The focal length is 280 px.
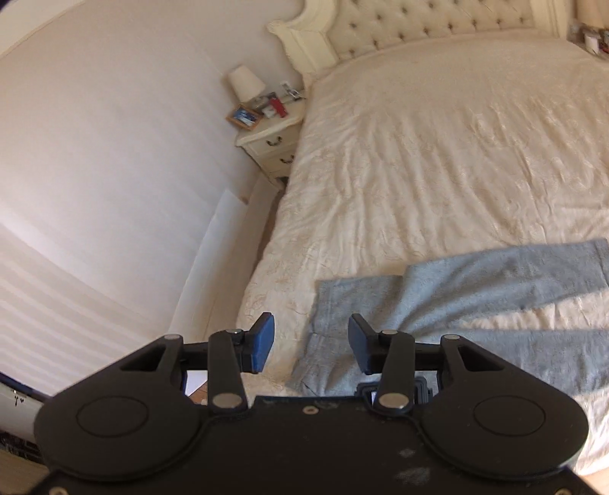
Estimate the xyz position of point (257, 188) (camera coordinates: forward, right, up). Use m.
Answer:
(1.924, -0.385, 0.457)

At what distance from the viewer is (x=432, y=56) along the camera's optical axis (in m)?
0.980

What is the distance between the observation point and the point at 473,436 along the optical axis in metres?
0.041

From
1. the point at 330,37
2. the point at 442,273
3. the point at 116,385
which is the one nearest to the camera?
the point at 116,385

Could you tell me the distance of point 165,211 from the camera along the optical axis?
1.323 meters

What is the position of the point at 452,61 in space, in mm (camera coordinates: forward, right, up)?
(913, 609, 836)

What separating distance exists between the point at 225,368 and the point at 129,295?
4.399 ft

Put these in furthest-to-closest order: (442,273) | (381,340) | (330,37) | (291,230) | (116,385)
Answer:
(330,37) > (291,230) > (442,273) > (381,340) > (116,385)

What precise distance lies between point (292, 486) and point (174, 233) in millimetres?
1523

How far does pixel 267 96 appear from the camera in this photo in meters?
1.578

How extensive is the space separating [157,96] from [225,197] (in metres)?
0.777

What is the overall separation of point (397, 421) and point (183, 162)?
1.675 metres

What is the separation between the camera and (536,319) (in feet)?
1.540

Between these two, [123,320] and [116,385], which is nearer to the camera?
[116,385]

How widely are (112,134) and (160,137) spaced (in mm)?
303

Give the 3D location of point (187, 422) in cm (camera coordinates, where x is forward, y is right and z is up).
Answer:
(4.7, -2.6, -3.5)

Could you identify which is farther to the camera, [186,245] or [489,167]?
[186,245]

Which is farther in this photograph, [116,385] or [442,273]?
[442,273]

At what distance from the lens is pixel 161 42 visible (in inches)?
47.14

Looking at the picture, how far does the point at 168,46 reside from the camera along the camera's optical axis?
1246 mm

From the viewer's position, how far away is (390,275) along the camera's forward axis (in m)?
0.703

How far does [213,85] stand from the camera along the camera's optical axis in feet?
5.129

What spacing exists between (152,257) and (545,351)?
1535mm
